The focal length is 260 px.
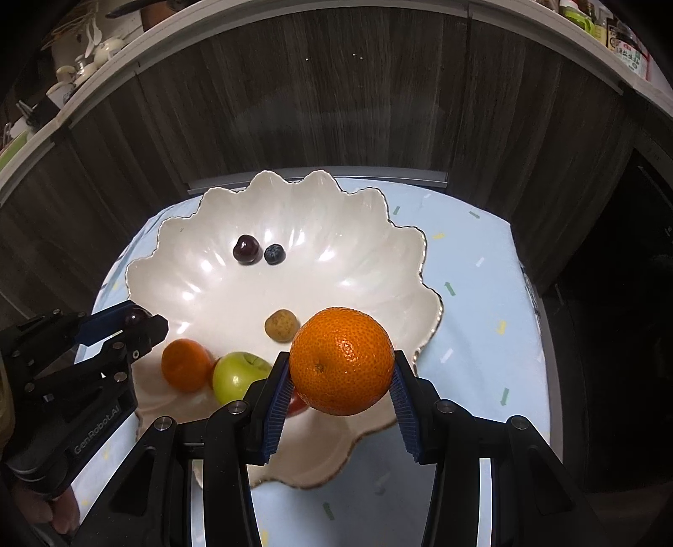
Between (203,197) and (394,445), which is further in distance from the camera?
(203,197)

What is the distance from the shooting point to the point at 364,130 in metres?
0.390

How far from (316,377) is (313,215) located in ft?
0.640

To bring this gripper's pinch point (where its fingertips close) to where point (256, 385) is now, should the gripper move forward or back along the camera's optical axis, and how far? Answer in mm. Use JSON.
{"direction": "back", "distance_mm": 41}

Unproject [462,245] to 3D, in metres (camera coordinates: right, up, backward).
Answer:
(0.136, 0.049, -0.263)

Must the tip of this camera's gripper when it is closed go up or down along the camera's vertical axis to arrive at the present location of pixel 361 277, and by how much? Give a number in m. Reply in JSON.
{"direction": "up", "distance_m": 0.048}

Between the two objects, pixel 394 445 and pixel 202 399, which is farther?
pixel 202 399

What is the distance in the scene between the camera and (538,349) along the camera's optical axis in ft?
0.606

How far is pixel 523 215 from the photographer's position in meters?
0.470

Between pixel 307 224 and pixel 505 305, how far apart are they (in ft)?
0.707

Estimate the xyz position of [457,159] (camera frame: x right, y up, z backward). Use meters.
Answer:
(0.218, 0.242, -0.405)

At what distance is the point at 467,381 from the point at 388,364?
0.132 meters

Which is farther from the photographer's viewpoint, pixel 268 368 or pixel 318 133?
pixel 318 133

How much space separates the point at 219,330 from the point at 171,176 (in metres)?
0.497

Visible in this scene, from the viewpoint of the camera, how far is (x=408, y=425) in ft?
0.254

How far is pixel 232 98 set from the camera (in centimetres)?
33.9

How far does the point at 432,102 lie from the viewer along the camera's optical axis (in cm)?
32.3

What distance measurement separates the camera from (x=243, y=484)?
4.5cm

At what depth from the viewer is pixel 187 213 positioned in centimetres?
34.4

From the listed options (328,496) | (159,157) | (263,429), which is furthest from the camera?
(159,157)

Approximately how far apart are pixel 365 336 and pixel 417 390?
2.9cm

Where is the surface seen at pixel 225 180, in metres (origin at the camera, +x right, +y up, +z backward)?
(-0.253, 0.240, -0.496)

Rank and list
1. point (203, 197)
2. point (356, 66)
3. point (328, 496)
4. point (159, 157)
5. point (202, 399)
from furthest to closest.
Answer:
1. point (159, 157)
2. point (356, 66)
3. point (203, 197)
4. point (202, 399)
5. point (328, 496)

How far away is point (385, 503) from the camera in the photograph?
142mm

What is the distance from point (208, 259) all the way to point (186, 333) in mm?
86

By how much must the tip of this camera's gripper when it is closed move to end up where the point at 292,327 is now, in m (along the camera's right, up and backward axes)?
(-0.040, 0.006, -0.078)

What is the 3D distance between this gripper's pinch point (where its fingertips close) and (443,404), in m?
0.065
